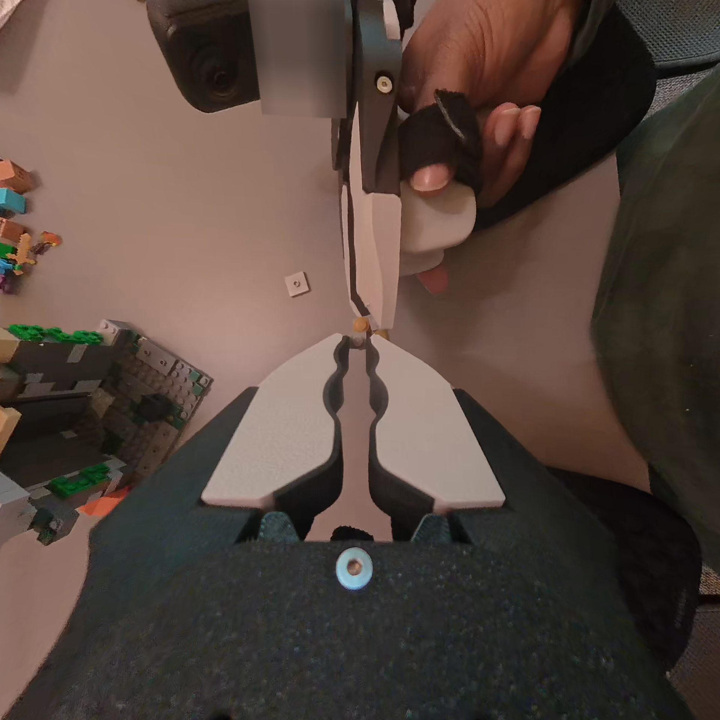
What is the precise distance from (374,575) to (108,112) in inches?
15.65

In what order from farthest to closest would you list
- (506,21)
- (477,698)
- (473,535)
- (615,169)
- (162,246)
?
(162,246) > (615,169) > (506,21) > (473,535) > (477,698)

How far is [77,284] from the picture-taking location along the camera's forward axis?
26.4 centimetres

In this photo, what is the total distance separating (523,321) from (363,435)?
0.483 feet

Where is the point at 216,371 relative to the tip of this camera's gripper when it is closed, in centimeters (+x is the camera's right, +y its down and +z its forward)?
(-11.8, 1.8, 10.6)

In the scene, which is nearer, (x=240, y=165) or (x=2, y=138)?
(x=240, y=165)

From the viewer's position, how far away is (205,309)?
9.91 inches

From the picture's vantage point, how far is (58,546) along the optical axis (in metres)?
0.26

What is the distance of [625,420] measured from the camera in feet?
0.68

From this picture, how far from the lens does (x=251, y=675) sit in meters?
0.04

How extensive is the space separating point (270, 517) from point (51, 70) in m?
0.44

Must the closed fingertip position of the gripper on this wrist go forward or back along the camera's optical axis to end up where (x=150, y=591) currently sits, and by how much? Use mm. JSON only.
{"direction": "back", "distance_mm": 95}

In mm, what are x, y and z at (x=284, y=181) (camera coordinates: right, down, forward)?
(-62, -145, 246)

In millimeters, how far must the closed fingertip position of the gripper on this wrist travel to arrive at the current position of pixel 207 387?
166

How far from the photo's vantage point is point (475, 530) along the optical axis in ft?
0.19

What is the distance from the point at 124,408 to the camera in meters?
0.25

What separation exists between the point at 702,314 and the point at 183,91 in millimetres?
285

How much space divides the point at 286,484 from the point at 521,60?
0.676ft

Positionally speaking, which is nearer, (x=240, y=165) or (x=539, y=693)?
(x=539, y=693)

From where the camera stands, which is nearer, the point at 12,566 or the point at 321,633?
the point at 321,633

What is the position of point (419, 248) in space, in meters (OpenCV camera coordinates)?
(0.027, -0.050, 0.137)

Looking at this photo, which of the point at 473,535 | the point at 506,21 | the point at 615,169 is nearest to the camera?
the point at 473,535

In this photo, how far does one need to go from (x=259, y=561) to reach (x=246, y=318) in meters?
0.22

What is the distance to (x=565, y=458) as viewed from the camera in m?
0.22

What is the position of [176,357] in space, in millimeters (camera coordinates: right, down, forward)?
(-152, -2, 250)

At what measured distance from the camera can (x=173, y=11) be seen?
4.85 inches

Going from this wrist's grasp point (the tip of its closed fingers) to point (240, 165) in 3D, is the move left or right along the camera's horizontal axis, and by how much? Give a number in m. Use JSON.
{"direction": "left", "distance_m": 0.098}
